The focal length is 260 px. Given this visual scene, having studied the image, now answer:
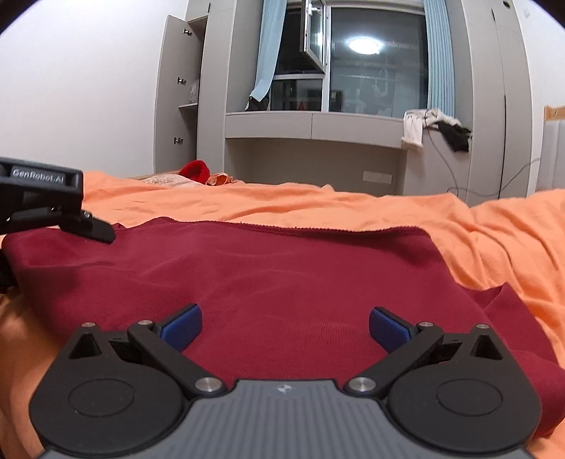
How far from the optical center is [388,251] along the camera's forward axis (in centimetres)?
28.8

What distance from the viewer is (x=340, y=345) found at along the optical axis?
0.148 metres

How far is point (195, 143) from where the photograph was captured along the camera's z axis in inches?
90.34

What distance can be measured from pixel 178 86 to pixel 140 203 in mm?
1990

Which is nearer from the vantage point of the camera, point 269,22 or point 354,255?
point 354,255

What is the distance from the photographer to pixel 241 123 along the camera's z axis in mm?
1867

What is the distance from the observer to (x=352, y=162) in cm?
220.3

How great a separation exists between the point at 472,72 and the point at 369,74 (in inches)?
47.63

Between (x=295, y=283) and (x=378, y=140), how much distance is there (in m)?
1.703

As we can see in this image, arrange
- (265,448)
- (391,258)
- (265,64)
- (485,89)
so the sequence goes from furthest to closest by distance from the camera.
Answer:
(265,64)
(485,89)
(391,258)
(265,448)

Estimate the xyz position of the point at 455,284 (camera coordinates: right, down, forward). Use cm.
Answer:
(16.2, 3.9, 21.0)

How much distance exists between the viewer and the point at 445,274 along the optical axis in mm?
233

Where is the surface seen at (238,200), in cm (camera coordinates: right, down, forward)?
(-10.9, -9.7, 58.5)

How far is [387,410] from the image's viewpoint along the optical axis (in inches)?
1.97

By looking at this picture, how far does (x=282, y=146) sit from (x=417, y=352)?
2441 millimetres

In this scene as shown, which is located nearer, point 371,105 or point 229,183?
point 229,183

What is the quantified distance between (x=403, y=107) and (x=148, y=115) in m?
2.390

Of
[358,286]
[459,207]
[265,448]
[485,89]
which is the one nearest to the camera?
[265,448]

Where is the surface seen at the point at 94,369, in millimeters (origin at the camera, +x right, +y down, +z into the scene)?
(-54, 35, 51)

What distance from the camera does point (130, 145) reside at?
1644 millimetres

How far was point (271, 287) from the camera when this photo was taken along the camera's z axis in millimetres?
207

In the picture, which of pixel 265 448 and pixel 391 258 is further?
pixel 391 258

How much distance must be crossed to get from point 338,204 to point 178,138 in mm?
2062
